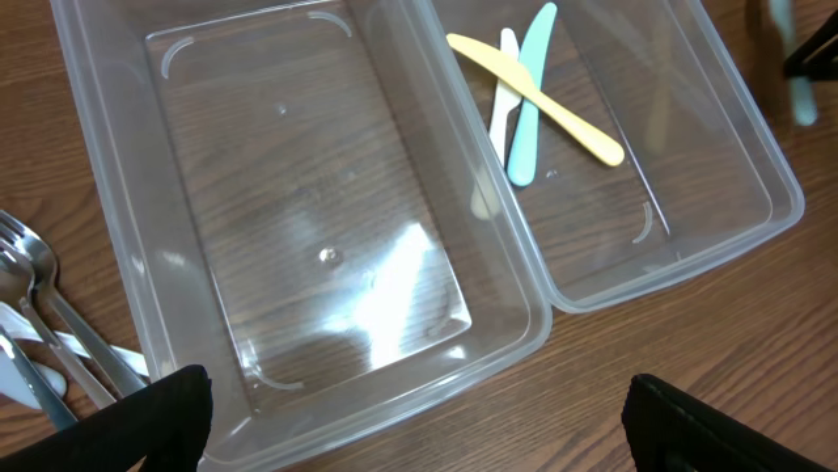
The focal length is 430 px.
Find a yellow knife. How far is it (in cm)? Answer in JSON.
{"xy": [511, 71], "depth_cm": 35.2}
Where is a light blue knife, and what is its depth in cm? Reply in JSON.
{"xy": [537, 39], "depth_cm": 36.5}
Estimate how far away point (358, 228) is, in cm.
31.2
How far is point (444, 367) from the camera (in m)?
0.228
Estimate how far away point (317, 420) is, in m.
0.223
